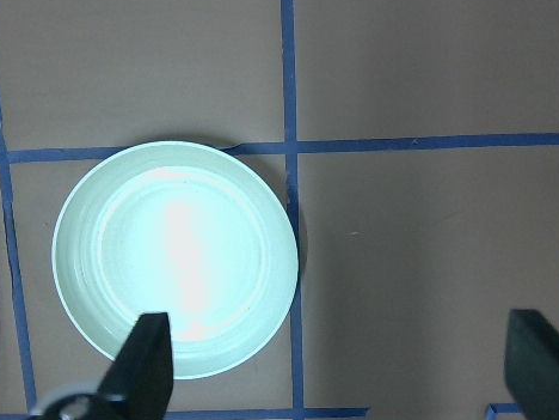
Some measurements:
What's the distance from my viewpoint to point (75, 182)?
466 mm
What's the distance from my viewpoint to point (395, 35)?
430 mm
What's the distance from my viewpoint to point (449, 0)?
422 mm
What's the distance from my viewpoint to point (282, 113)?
446 mm
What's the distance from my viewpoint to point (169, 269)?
471 mm
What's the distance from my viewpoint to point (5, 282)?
487 mm
